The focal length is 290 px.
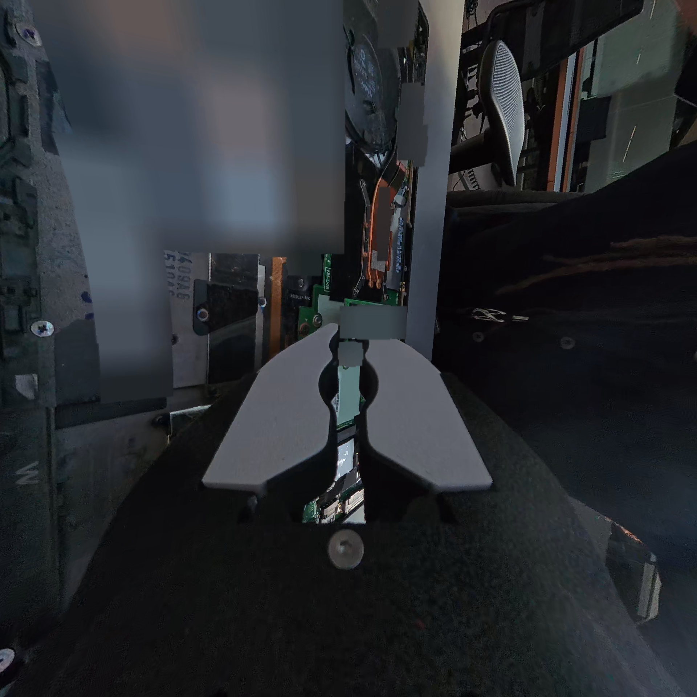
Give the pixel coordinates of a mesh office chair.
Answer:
[505,113]

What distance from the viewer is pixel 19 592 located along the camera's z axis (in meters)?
0.073

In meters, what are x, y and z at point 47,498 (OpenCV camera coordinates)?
(-0.078, 0.039, 0.076)

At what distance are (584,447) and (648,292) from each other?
14.9cm

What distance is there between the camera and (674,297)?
9.48 inches

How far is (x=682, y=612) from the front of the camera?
21.4cm

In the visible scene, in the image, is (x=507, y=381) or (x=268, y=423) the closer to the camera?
(x=268, y=423)

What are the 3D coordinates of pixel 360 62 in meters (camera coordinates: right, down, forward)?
(0.006, -0.142, 0.145)

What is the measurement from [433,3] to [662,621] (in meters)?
0.501

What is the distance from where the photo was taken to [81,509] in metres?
0.081

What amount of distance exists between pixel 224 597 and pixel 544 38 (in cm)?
242.0

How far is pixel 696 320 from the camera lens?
0.233 metres

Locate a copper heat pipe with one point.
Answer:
(371, 226)

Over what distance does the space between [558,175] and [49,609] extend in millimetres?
2287

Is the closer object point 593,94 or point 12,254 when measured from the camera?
point 12,254

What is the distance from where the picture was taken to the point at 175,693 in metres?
0.036

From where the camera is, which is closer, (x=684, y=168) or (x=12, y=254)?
(x=12, y=254)

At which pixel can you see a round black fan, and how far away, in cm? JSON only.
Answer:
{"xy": [367, 86], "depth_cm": 15.2}

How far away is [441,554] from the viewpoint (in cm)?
4.8

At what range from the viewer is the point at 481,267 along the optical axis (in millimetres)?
359
